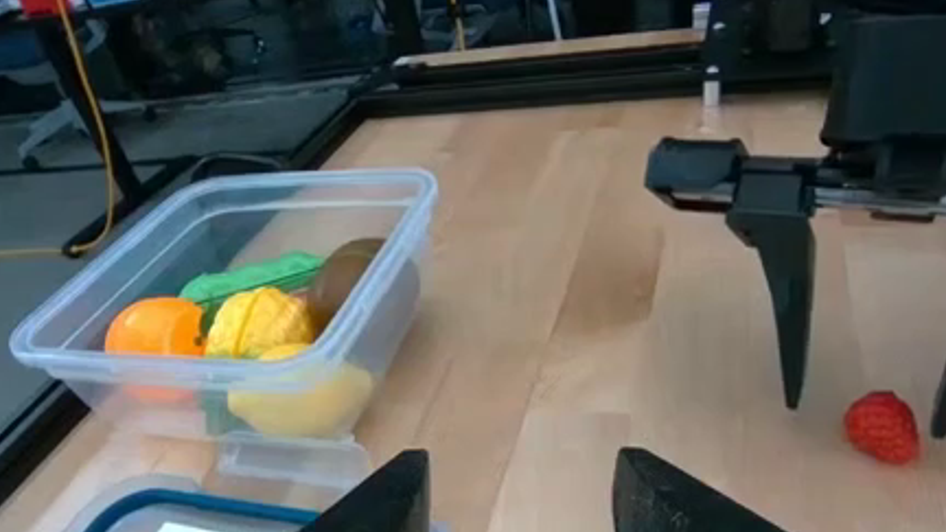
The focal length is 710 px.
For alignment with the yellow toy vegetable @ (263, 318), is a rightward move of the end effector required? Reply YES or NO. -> NO
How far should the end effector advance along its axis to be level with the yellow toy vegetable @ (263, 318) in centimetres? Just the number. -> 22.8
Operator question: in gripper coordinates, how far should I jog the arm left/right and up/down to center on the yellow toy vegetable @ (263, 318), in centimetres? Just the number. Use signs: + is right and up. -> -10.6, -4.1
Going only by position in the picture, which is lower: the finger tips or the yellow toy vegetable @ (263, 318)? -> the finger tips
